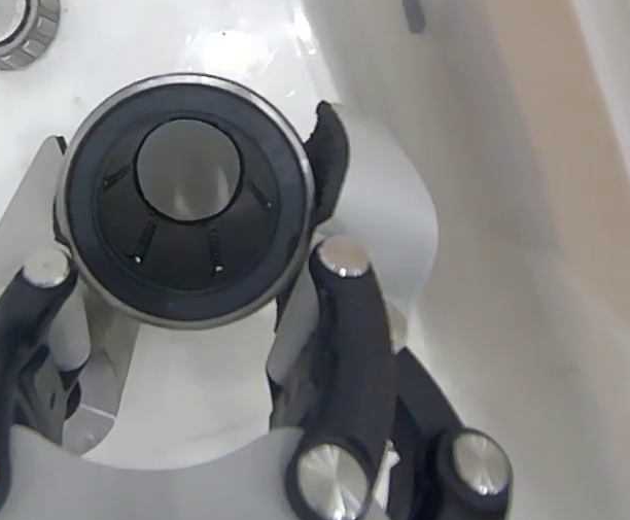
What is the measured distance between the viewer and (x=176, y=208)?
96 millimetres

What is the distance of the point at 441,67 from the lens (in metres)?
0.11

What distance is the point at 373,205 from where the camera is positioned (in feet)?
0.32

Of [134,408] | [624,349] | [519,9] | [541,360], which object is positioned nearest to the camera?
[519,9]

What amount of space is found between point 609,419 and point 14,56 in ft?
0.56

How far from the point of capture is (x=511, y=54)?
89 millimetres

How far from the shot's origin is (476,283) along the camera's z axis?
148mm

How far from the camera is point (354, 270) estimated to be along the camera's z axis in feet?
0.29

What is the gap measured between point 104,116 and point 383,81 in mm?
86

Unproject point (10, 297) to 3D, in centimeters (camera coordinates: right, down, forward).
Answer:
(-5.1, 0.8, 7.6)

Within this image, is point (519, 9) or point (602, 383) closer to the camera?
point (519, 9)

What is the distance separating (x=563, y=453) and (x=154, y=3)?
163 millimetres

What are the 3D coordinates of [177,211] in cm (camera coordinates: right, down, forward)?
(-2.7, -0.9, 9.6)

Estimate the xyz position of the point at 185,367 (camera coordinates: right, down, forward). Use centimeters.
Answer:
(-4.5, 3.8, 17.6)

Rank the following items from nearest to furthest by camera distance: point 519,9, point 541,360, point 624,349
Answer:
1. point 519,9
2. point 624,349
3. point 541,360

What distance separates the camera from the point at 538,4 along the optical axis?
0.08m

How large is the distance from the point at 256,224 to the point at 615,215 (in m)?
0.06

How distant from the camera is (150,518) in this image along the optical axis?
6.0cm

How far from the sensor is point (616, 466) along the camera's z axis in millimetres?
122

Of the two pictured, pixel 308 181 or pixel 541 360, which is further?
pixel 541 360

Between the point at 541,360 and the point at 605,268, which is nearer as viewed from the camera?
the point at 605,268

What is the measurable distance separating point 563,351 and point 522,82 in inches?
2.33

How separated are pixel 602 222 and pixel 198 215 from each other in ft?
0.22
